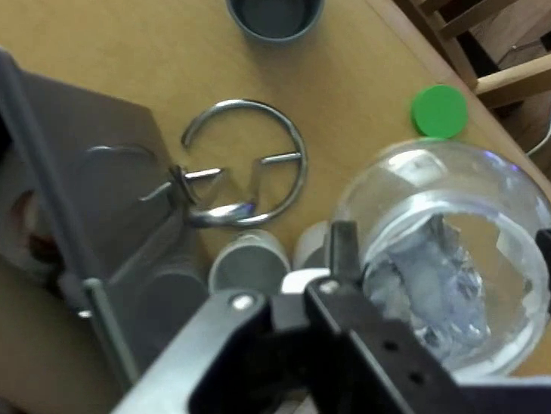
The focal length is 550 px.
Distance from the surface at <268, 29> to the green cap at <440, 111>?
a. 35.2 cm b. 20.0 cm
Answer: b.
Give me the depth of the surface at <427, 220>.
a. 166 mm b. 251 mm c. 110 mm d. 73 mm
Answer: a.
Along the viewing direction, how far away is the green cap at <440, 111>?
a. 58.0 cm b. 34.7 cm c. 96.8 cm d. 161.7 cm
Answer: a.
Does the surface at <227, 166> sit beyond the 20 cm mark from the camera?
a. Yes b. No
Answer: a.
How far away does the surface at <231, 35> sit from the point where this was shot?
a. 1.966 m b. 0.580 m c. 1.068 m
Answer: b.
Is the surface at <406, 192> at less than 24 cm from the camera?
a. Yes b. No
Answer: a.
